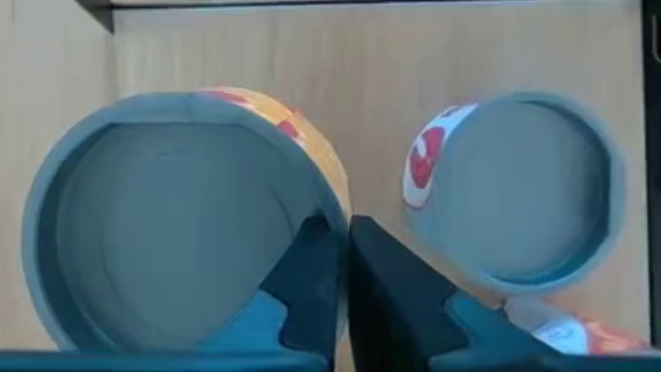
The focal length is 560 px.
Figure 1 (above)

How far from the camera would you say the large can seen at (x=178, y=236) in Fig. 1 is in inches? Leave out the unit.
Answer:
4.7
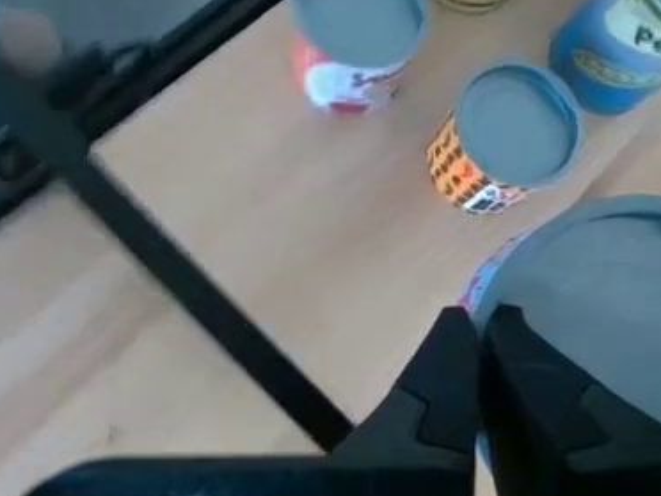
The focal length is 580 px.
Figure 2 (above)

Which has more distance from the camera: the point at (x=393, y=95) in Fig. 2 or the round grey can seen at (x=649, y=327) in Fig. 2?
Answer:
point at (x=393, y=95) in Fig. 2
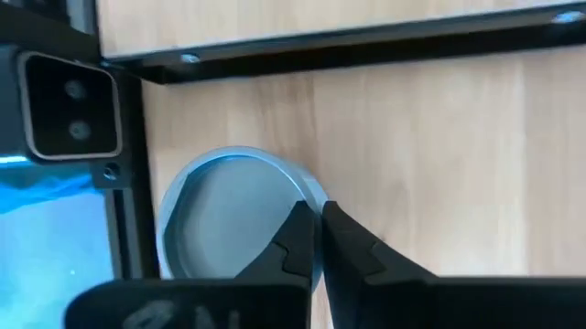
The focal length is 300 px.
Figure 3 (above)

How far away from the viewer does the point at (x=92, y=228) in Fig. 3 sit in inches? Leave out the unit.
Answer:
7.1
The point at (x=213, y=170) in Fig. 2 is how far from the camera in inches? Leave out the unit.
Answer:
12.2
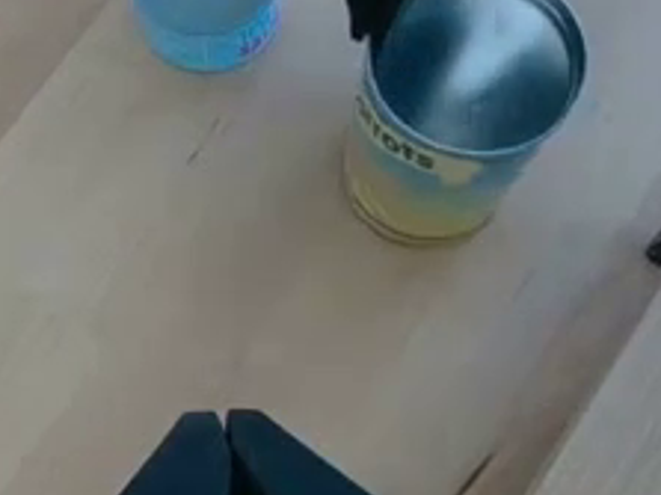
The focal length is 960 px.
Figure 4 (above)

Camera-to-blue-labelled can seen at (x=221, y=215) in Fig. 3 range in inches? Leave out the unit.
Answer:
4.6
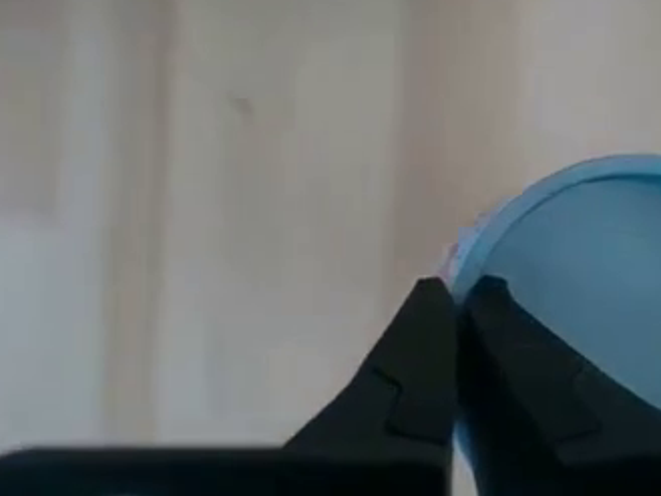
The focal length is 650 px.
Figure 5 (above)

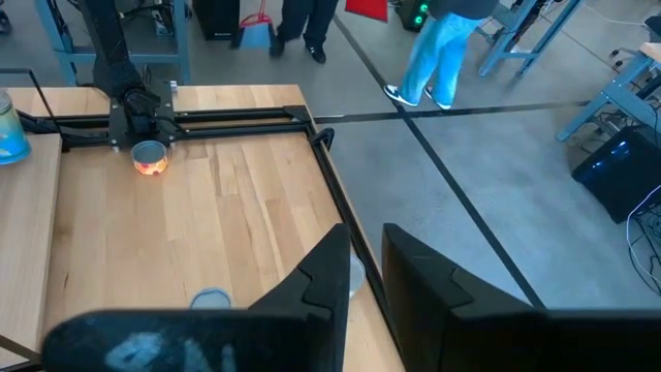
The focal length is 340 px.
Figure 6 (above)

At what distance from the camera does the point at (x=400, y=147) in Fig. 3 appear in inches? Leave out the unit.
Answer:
5.6
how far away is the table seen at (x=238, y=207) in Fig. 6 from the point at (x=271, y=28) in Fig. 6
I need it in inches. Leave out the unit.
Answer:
94.8
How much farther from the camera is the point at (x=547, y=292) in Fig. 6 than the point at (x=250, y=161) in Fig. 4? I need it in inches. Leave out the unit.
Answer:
54.3
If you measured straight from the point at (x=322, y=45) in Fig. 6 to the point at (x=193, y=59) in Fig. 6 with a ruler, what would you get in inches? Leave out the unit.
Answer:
39.1
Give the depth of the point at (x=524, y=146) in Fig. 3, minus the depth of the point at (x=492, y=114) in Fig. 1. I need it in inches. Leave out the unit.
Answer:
-2.0
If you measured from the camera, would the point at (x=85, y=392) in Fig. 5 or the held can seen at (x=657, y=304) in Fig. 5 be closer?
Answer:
held can seen at (x=657, y=304) in Fig. 5
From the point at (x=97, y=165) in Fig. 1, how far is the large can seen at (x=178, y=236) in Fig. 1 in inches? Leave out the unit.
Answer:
0.9
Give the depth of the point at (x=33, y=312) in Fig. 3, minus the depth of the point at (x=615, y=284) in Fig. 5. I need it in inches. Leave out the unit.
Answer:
3.6
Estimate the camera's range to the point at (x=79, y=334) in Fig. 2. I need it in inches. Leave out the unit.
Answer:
13.2
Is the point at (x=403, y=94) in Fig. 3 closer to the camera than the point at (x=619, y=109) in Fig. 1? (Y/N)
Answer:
Y.
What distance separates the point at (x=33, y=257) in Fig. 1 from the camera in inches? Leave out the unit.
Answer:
4.4
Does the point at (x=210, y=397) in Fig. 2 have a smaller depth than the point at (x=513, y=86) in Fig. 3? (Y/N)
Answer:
N.
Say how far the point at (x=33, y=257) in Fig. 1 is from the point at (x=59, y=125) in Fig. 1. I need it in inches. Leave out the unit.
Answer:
5.3
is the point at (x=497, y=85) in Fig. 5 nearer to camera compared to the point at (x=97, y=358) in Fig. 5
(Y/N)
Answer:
Y.
